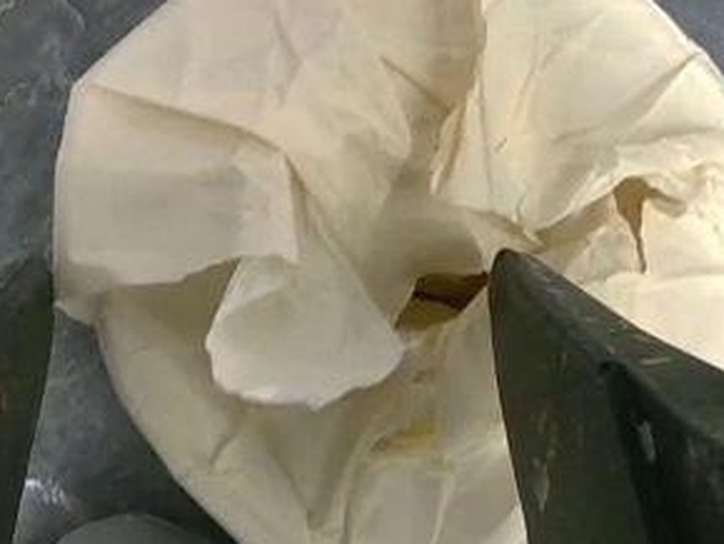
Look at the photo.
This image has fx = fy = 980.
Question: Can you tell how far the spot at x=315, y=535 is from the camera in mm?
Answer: 150 millimetres

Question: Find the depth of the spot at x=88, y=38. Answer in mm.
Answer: 248 millimetres

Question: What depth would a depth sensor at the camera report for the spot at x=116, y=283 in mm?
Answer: 141 millimetres

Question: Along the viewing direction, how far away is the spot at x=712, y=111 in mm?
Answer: 163 millimetres

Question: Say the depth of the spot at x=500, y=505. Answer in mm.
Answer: 155 millimetres

